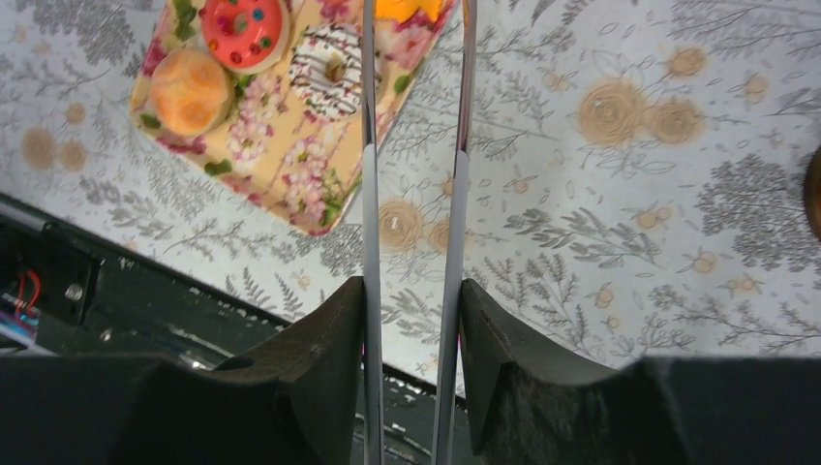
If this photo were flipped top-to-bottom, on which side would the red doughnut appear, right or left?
Left.
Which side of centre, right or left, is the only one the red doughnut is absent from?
Right.
